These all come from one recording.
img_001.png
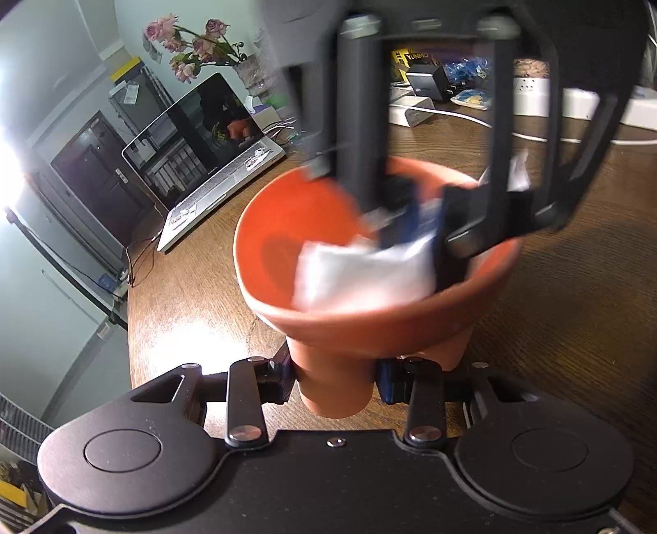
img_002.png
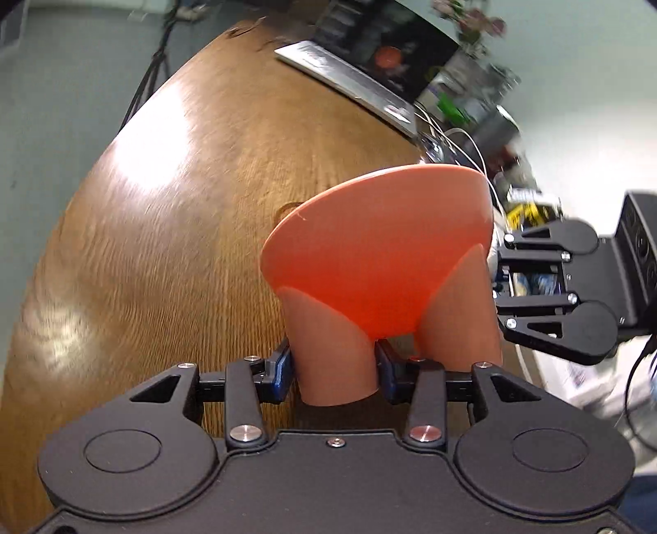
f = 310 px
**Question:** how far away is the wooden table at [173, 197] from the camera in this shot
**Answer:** It's about 22.5 cm away.

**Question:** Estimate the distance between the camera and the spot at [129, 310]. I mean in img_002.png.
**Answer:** The camera is 15.4 cm from the spot at [129, 310].

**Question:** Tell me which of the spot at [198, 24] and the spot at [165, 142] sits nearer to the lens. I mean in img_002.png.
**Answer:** It's the spot at [165, 142].

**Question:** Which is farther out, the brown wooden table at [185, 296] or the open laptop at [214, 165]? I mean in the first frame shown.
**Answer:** The farther one is the open laptop.

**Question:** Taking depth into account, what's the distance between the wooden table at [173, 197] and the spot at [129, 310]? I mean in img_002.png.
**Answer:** About 11.1 cm apart.

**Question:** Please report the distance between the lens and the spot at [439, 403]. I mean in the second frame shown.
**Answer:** Estimated at 7.4 cm.

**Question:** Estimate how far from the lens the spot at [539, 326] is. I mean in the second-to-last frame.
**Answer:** Roughly 15.2 cm.

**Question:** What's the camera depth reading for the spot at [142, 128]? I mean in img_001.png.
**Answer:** Around 242.1 cm.

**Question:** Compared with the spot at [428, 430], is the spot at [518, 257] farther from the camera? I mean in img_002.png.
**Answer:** Yes

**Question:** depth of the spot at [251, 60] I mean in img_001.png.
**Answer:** The spot at [251, 60] sits about 80.6 cm away.

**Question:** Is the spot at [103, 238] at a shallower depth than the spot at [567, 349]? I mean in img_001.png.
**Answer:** No

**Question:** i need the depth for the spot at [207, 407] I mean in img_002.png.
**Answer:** 13.5 cm, roughly.

